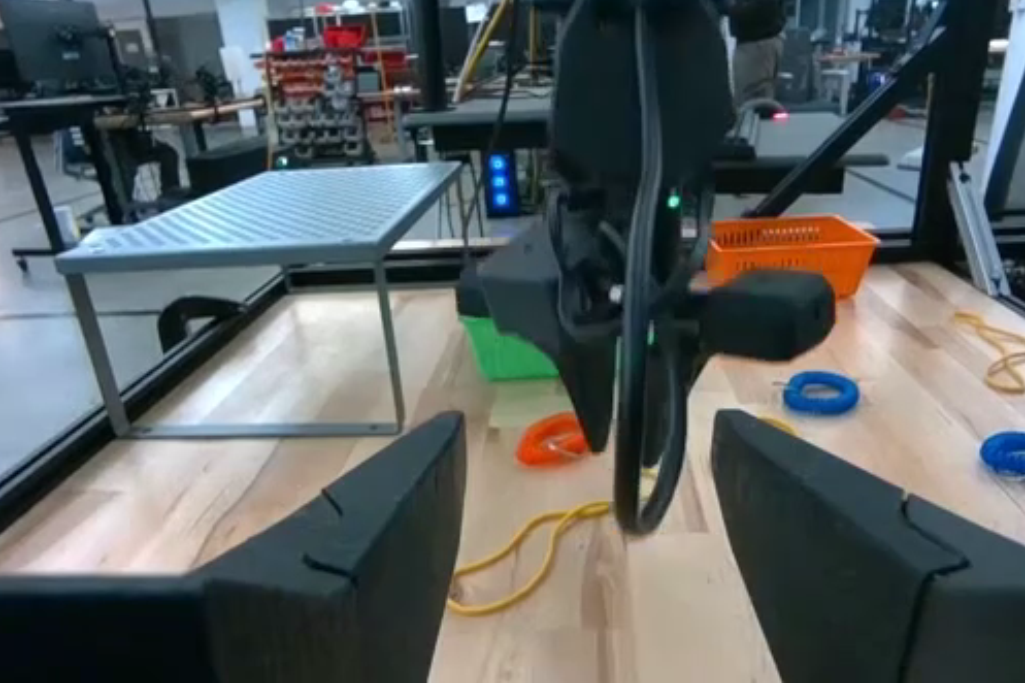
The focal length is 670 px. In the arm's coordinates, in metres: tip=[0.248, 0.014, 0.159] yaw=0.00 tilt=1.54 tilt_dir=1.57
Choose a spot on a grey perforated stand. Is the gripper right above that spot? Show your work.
Grey perforated stand: at (326, 217)
Spot straight below the gripper: below the image
Gap right in the image ≈ -0.159 m
Gap up in the image ≈ 0.372 m
Image right, in the arm's axes = (cos(yaw), sin(yaw)) = (cos(0.00), sin(0.00)) = (1.000, 0.000)
Image up, in the arm's axes = (-sin(yaw), cos(yaw)) = (0.000, 1.000)
Move = gap right × image right + gap up × image up = -0.159 × (1.000, 0.000) + 0.372 × (0.000, 1.000) = (-0.159, 0.372) m
Goal = tip + move = (0.248, 0.014) + (-0.159, 0.372) = (0.089, 0.386) m
Length of the move = √((-0.159)² + 0.372²) = 0.405 m
Lined up (within 0.02 m)? 0.405 ≥ 0.02, so no
